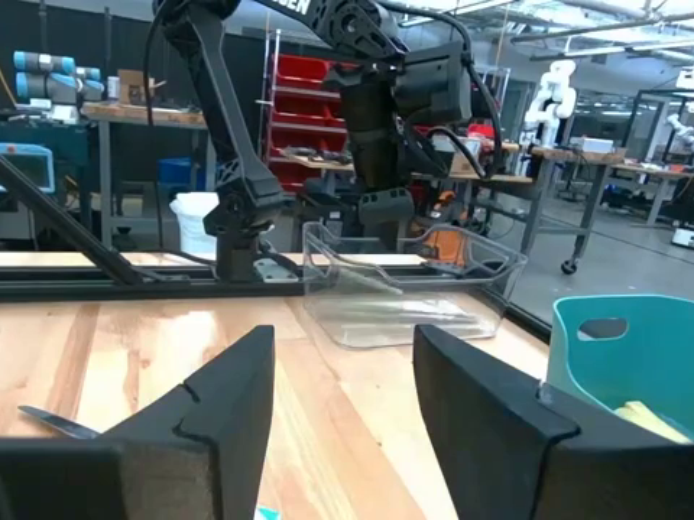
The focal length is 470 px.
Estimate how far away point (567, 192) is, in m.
4.74
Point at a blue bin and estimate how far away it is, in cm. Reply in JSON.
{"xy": [678, 363], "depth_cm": 43.2}
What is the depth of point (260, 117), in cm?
456.2
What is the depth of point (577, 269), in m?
3.87
